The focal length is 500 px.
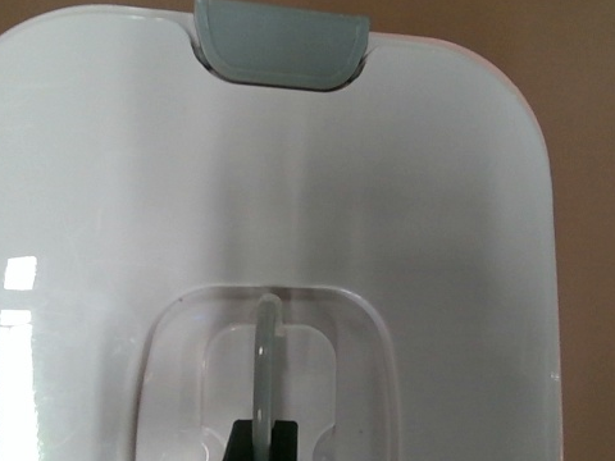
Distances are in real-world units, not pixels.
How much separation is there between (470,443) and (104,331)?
0.509 feet

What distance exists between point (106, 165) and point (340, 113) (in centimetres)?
9.5

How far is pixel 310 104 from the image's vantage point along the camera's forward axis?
0.206 metres

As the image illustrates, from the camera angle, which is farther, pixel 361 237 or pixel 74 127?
pixel 361 237

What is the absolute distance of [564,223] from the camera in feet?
1.272

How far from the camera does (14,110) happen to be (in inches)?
7.09

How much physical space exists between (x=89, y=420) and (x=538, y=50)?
404 millimetres

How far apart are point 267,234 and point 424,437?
0.350 ft

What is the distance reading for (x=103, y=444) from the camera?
180 millimetres

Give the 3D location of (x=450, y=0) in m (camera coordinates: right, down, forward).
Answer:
(0.108, -0.174, 0.390)

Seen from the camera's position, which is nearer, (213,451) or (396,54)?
(213,451)

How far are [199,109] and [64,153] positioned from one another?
54mm

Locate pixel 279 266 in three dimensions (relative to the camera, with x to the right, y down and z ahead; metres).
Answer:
(-0.012, 0.015, 0.206)

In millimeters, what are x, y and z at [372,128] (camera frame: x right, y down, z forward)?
(26, -42, 208)

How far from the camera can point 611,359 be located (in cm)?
38.2

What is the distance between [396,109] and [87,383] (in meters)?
0.163

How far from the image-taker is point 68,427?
0.177 metres

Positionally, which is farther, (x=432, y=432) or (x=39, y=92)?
(x=432, y=432)

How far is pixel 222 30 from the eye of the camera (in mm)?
196

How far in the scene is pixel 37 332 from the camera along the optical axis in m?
0.180

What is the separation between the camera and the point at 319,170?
0.208 meters
